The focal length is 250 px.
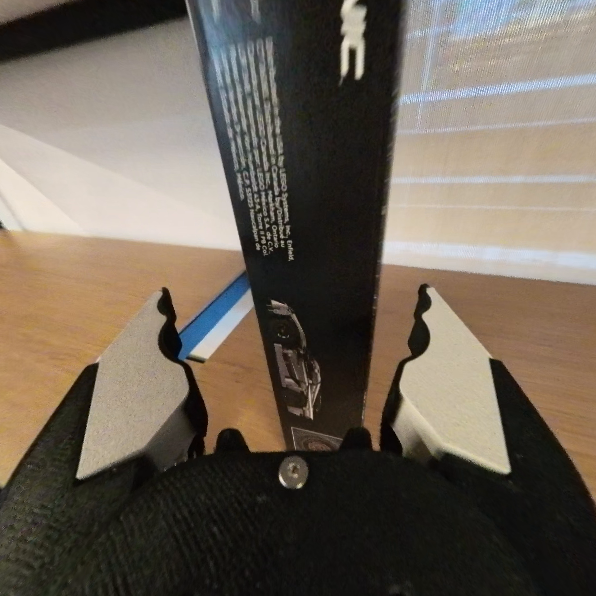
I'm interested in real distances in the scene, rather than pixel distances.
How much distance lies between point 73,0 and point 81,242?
24.23 inches

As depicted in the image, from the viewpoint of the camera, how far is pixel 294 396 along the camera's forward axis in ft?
0.627

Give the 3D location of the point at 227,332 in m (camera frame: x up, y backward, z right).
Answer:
(-0.058, -0.422, -0.119)

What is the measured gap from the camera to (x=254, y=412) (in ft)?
0.975

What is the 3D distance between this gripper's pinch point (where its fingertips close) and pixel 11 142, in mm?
1245

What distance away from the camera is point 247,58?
86mm

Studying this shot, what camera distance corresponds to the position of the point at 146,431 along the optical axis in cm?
6.1

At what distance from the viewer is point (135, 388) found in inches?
2.81

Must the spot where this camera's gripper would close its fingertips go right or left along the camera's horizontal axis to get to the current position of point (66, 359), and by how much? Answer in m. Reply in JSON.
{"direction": "left", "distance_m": 0.362}

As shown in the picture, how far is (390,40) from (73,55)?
88.8 cm

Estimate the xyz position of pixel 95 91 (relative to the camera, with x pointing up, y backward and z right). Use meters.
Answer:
(0.504, -0.612, -0.496)

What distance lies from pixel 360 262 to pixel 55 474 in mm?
115

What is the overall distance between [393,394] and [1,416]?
48.5 centimetres

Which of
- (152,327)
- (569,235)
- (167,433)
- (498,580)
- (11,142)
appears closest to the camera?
(498,580)

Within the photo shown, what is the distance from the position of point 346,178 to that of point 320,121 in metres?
0.021

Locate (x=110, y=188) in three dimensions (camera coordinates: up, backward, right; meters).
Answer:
(0.338, -0.771, -0.578)

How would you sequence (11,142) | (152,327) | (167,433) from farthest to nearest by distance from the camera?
1. (11,142)
2. (152,327)
3. (167,433)

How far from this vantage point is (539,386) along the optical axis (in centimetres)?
30.0

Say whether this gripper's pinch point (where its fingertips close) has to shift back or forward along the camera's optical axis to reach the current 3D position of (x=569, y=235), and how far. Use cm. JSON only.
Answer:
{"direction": "forward", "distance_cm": 30.3}

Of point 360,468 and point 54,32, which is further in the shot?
point 54,32

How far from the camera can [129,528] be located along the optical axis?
43 millimetres

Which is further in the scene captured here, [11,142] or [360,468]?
[11,142]

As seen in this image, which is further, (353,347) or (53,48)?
(53,48)

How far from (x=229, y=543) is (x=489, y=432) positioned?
61 millimetres

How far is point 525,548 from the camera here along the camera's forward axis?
4.4 cm

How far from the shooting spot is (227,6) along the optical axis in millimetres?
79

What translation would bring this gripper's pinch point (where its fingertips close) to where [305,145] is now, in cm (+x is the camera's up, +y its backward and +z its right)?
(4.5, 5.8, 0.4)
